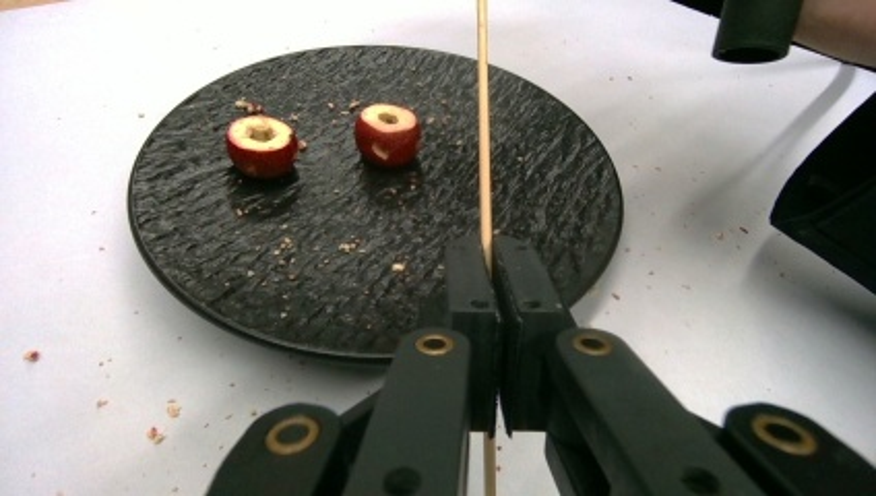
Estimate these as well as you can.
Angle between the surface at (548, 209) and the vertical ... 76°
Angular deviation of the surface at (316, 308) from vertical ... 71°
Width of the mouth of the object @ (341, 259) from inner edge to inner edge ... 192 mm
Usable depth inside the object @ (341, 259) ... 14 mm
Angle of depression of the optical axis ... 48°
